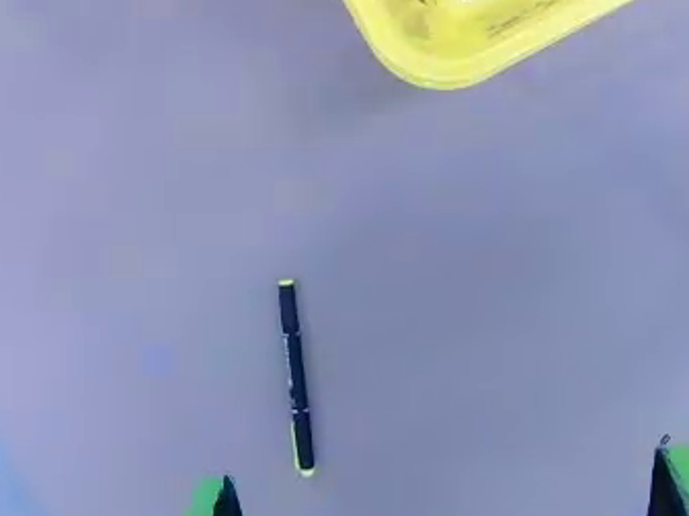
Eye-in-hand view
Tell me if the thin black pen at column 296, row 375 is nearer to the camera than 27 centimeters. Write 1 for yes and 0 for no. 0
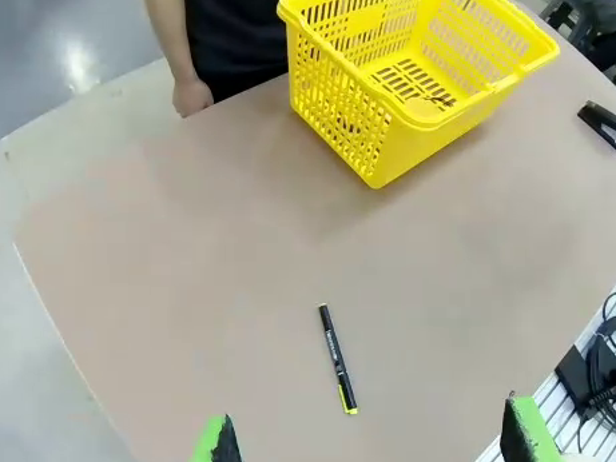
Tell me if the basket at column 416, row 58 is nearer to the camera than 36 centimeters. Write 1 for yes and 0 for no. 0
